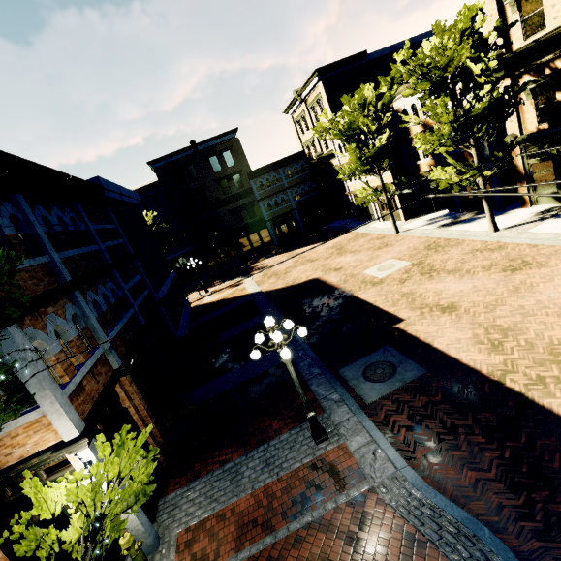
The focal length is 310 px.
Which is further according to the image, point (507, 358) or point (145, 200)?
point (145, 200)

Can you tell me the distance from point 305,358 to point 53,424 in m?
8.28

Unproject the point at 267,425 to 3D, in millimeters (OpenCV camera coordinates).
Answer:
(-397, 4420, 9495)

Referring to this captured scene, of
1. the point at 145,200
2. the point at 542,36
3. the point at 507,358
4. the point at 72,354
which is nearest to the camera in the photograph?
the point at 72,354

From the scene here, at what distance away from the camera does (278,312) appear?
702 inches

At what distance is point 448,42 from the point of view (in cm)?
1402

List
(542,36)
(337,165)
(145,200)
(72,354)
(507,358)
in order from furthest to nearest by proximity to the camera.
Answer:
(145,200)
(337,165)
(542,36)
(507,358)
(72,354)

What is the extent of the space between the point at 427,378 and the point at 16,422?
9825mm

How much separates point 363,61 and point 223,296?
86.5 ft

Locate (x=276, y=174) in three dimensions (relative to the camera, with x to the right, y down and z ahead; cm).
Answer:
(-54, -1356, 3950)

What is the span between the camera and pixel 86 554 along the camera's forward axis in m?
3.76

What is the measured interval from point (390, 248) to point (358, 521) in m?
17.7

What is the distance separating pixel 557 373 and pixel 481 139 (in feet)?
44.0

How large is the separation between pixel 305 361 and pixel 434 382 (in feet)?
15.1

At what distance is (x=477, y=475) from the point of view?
20.3ft

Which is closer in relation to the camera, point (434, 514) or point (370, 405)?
point (434, 514)

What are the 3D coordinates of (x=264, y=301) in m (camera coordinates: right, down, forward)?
(-1.06, 1.38, 20.57)

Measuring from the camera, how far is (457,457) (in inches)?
262

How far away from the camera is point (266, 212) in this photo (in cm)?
4010

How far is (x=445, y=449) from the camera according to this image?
6.92 meters

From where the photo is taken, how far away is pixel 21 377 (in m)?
5.66

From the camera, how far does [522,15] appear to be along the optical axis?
14.7 m

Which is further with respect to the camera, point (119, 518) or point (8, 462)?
point (8, 462)
